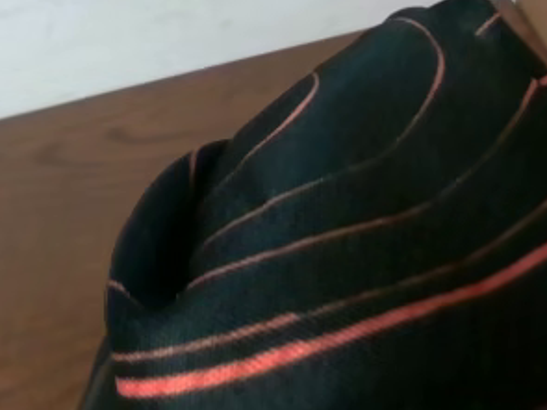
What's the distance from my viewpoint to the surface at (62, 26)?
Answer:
I'd estimate 56.3 centimeters.
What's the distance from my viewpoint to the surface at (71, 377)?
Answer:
I'd estimate 40.4 centimeters.
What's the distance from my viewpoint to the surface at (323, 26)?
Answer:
I'd estimate 58.6 centimeters.
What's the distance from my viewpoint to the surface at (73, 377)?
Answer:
I'd estimate 40.3 centimeters.
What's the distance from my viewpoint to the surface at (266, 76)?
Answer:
I'd estimate 57.7 centimeters.
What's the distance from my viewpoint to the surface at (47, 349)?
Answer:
I'd estimate 42.3 centimeters.
